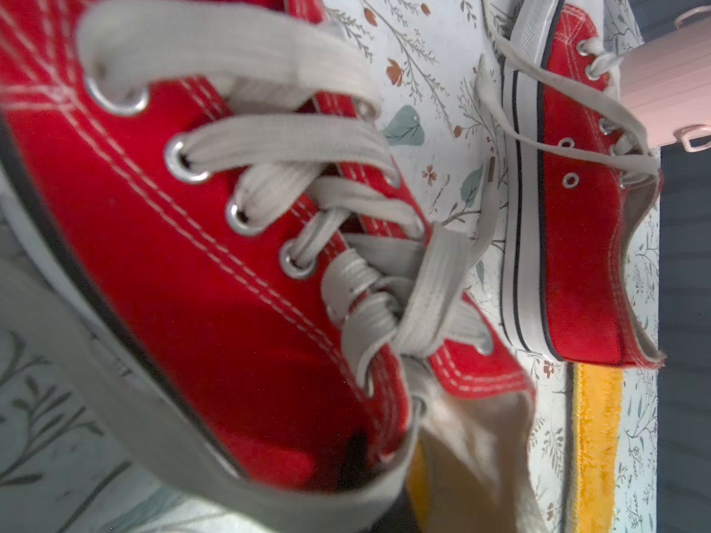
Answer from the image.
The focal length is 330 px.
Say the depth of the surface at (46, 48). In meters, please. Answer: ~0.062 meters
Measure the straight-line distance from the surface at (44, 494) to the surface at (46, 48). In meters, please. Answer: ~0.095 meters
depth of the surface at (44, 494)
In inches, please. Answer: ~3.3 inches
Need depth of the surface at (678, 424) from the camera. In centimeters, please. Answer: ~49.0 centimeters
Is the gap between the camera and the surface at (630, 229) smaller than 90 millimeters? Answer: no
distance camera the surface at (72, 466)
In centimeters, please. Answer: ~8.7 centimeters
